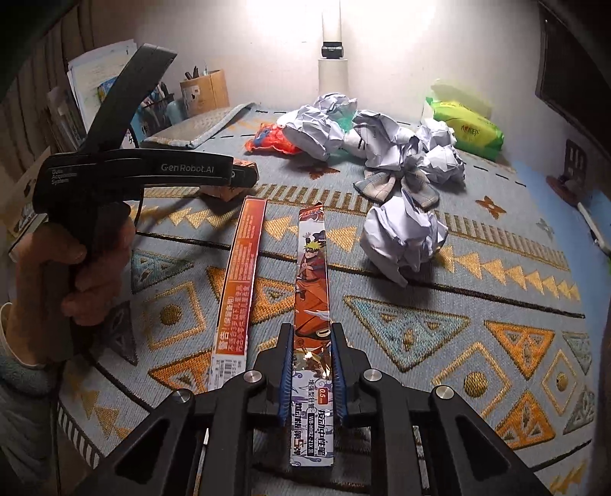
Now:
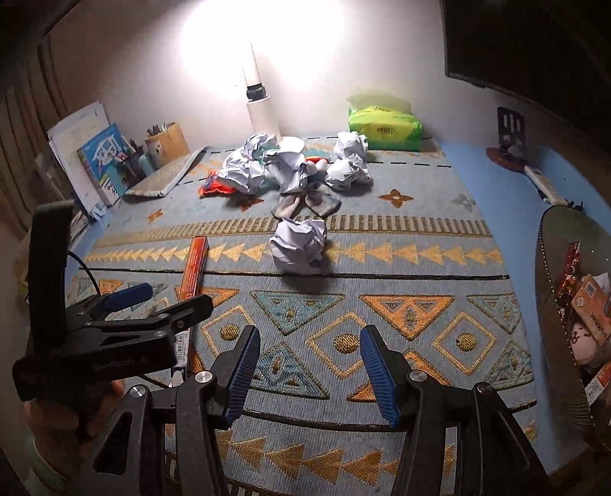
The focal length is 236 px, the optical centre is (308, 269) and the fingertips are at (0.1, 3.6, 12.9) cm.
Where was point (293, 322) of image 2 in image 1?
[413, 352]
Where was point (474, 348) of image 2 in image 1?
[566, 389]
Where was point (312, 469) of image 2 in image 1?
out of view
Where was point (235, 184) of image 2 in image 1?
[309, 141]
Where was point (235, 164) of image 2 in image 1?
[312, 117]
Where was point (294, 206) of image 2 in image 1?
[389, 187]
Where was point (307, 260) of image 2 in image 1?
[419, 263]
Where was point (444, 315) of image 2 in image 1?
[549, 352]
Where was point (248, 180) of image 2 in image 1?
[326, 141]
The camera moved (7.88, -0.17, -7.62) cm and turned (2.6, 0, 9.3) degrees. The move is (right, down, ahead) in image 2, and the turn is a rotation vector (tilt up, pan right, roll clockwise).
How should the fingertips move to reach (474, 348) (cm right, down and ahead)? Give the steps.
Same point in image 1: (566, 389)
Lens distortion: too large to triangulate
Estimated depth: about 14.6 cm
Right of the camera: about 13.3 cm
Down from the camera: about 6.4 cm
From the fingertips = (right, down, depth) - fingertips = (13.3, 6.4, 14.6) - (0.1, 3.6, 12.9) = (13.2, 2.8, 1.7) cm
Between the fingers? no
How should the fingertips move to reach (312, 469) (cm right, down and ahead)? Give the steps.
Same point in image 1: out of view, so can't triangulate
Estimated depth: about 11.5 cm
Right of the camera: about 0.3 cm
Down from the camera: about 13.3 cm
From the fingertips = (right, down, depth) - fingertips = (0.3, 13.3, 11.5) - (0.1, 3.6, 12.9) = (0.2, 9.7, -1.4) cm
Between the fingers? no
